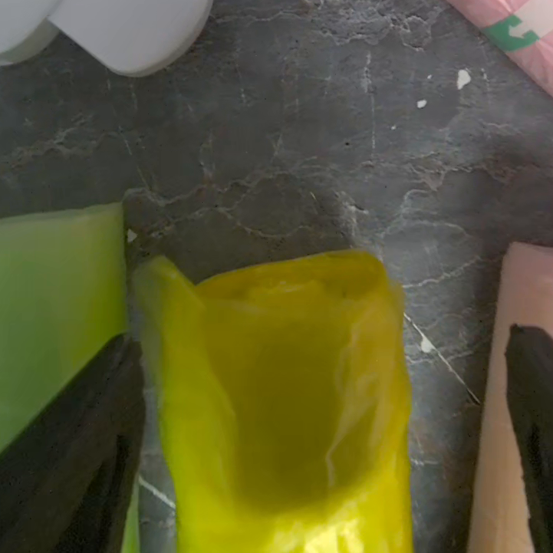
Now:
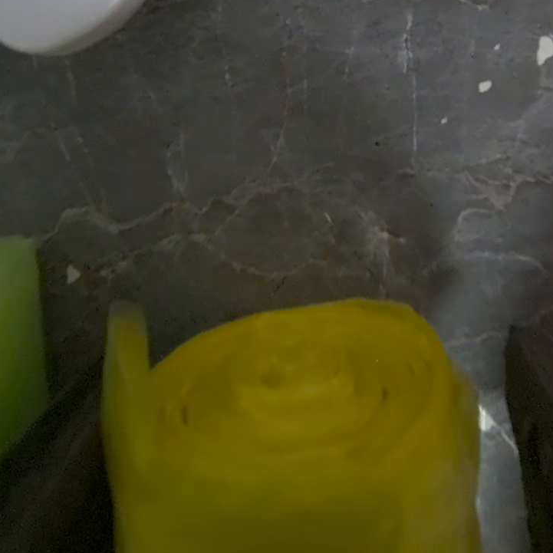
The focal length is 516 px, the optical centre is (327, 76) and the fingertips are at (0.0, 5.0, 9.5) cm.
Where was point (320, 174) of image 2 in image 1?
[307, 165]
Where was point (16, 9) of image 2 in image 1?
[117, 45]
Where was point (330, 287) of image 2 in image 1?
[314, 245]
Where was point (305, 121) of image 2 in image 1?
[297, 127]
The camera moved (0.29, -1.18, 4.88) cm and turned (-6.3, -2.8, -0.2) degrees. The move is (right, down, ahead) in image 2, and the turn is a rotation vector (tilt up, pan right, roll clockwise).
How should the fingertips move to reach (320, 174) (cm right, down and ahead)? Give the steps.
Match in image 1: (307, 165)
Lens distortion: small
Without the rotation = (307, 165) rotated by (6.3, 2.8, 0.2) degrees = (332, 107)
Disparity in y = 107 - 174 = -67 px
Pixels from centre = 107 - 76 = 31 px
Depth = (focal length × move down - pixels from centre × move ahead) / disparity = (516 × (-1.18) - 31 × 4.88) / (-67) = (-608.88 - 151.28) / (-67) = -760.16 / (-67) = 11.3 cm
Right of the camera ≈ -0.2 cm
Down from the camera ≈ 2.0 cm
From the fingertips = (right, down, depth) - fingertips = (-0.2, 2.0, 11.3) - (0.0, 5.0, 9.5) = (-0.2, -3.0, 1.8) cm
Is that point where the fingertips would close? no
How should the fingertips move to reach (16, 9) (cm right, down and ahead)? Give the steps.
Match in image 1: (117, 45)
Lens distortion: small
Without the rotation = (117, 45) rotated by (6.3, 2.8, 0.2) degrees = (144, -12)
Disparity in x = 144 - 16 = 128 px
Pixels from centre = 144 - 327 = -183 px
Depth = (focal length × move right - pixels from centre × move ahead) / disparity = (516 × 0.29 - (-183) × 4.88) / 128 = (149.64 - (-893.04)) / 128 = 1042.68 / 128 = 8.1 cm
Right of the camera = (x - centre x) × depth / focal length = (16 - 327) × 8.1 / 516 = -4.9 cm
Down from the camera = (y - centre y) × depth / focal length = (9 - 76) × 8.1 / 516 = -1.1 cm
From the fingertips = (right, down, depth) - fingertips = (-4.9, -1.1, 8.1) - (0.0, 5.0, 9.5) = (-4.9, -6.1, -1.4) cm
Is that point where the fingertips would close? no
